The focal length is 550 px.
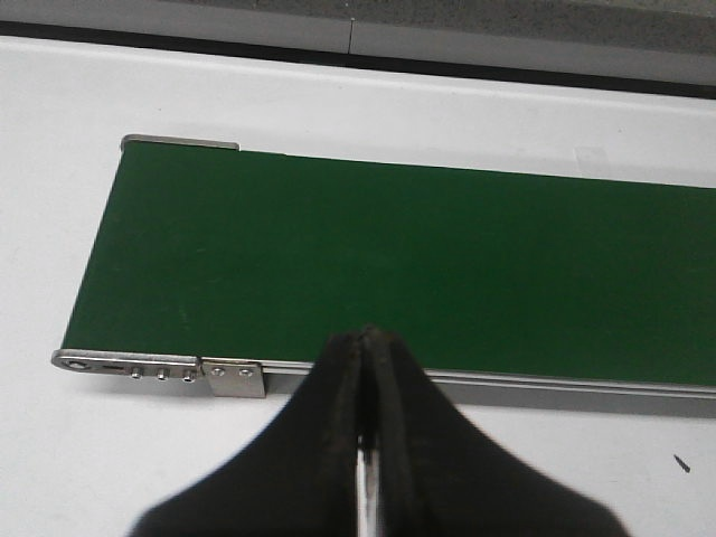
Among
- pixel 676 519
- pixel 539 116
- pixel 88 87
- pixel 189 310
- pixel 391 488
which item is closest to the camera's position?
pixel 391 488

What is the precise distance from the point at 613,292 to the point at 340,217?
0.181 meters

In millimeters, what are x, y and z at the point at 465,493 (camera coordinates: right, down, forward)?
(12, 28, 62)

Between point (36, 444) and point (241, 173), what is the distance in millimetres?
211

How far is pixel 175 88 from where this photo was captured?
493 millimetres

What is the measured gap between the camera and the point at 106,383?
14.29 inches

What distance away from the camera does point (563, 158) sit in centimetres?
49.6

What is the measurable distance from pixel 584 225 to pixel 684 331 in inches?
3.49

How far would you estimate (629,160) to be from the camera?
1.644ft

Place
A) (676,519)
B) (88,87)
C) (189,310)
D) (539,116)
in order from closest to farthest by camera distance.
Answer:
(189,310), (676,519), (88,87), (539,116)

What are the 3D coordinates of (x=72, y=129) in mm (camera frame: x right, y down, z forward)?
(-238, -95, 460)

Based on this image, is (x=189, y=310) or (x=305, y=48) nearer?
(x=189, y=310)

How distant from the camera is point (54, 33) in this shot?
511 millimetres

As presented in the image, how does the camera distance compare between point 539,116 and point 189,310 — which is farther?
point 539,116

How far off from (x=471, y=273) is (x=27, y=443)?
295mm

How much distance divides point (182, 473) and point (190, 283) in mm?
118

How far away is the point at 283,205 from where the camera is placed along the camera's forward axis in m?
0.364

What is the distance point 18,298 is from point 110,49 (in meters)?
0.249

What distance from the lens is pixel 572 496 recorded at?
62 mm

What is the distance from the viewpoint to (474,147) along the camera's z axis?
0.494 metres

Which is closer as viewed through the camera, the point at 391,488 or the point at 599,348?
the point at 391,488

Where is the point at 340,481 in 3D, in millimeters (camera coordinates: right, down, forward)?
(-2, 30, 69)

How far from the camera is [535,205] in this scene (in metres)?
0.382
